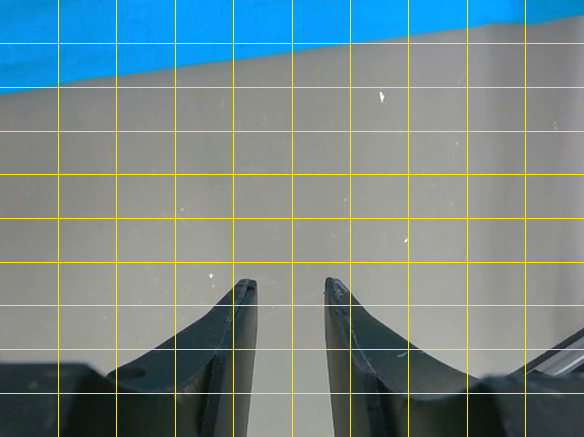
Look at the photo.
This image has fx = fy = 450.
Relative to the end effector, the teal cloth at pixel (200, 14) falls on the left.
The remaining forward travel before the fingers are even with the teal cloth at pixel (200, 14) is 142 millimeters.
